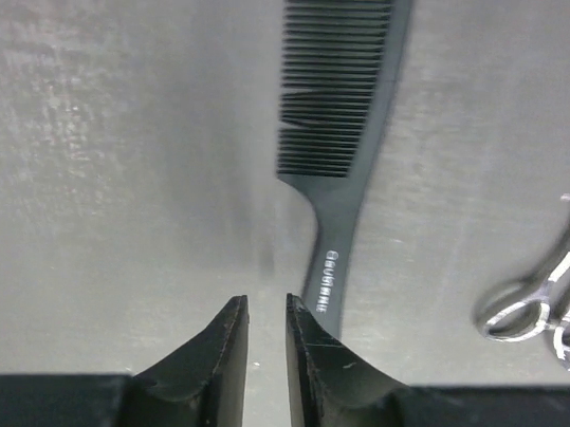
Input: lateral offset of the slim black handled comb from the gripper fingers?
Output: right by 23 mm
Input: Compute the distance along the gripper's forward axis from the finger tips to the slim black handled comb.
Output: 44 mm
